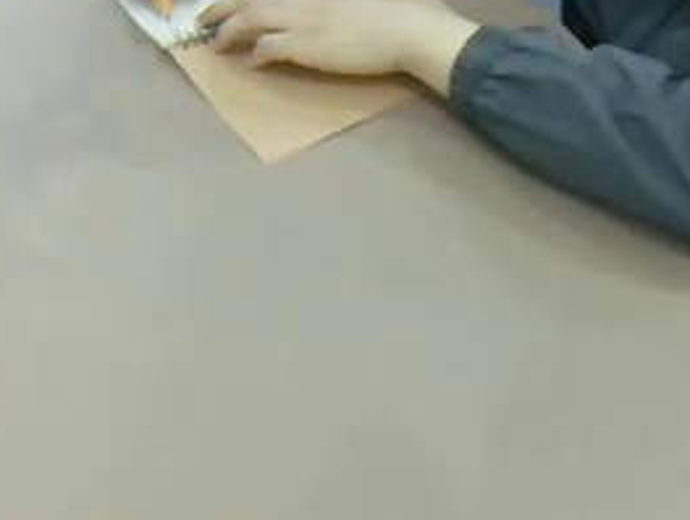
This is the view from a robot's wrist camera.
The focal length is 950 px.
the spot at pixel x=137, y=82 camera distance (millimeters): 687
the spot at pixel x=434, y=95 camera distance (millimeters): 677
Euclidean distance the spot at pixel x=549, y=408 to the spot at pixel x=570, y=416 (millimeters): 13
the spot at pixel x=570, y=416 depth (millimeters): 518
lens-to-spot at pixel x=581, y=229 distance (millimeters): 601
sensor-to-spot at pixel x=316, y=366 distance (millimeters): 538
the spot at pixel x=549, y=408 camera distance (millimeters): 521
